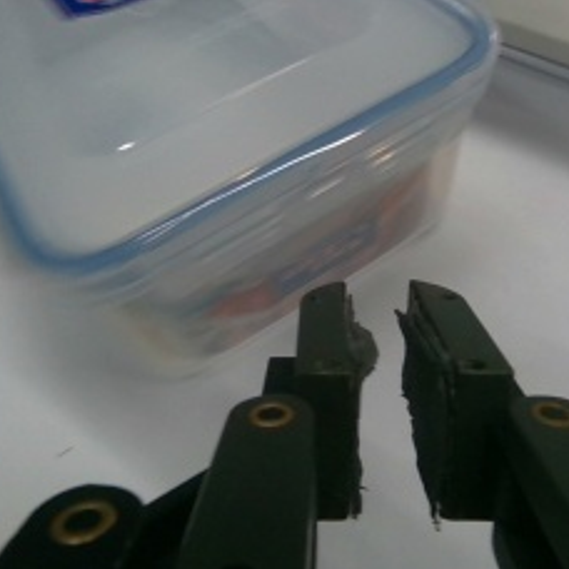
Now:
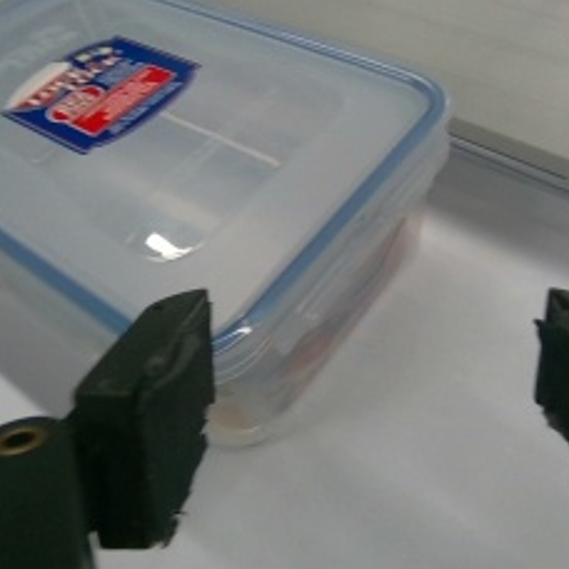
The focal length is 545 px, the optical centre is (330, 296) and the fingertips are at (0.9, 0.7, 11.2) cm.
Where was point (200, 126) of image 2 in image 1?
[201, 14]
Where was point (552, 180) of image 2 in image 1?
out of view
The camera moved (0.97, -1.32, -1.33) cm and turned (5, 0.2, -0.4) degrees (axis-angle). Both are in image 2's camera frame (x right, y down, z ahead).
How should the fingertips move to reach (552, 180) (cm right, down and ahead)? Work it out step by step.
Same point in image 1: out of view, so can't triangulate
Depth ≈ 22.7 cm
Right of the camera = (x - centre x) * depth / focal length = (552 - 330) * 22.7 / 545 = 9.2 cm
Down from the camera = (y - centre y) * depth / focal length = (180 - 296) * 22.7 / 545 = -4.8 cm
Offset = (right, down, depth) - fingertips = (9.2, -4.8, 22.7) - (0.9, 0.7, 11.2) = (8.3, -5.5, 11.5) cm
Would the fingertips close on that exact spot? no
